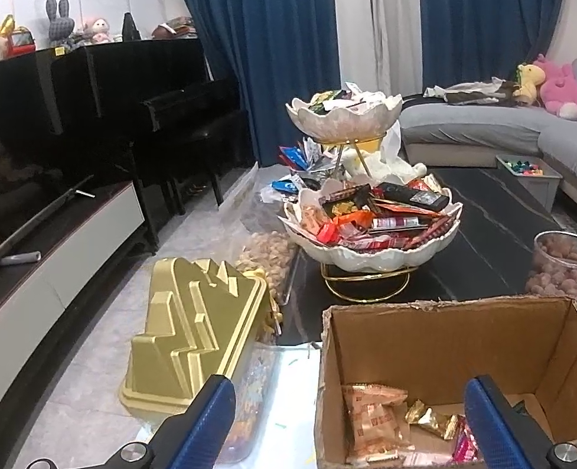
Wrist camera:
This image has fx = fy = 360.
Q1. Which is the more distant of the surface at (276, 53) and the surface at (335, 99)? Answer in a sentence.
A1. Depth comparison of the surface at (276, 53) and the surface at (335, 99): the farther is the surface at (276, 53).

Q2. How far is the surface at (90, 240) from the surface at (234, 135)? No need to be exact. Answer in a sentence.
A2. From the surface at (90, 240) to the surface at (234, 135) it is 1.3 meters.

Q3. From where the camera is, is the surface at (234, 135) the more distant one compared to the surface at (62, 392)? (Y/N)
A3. Y

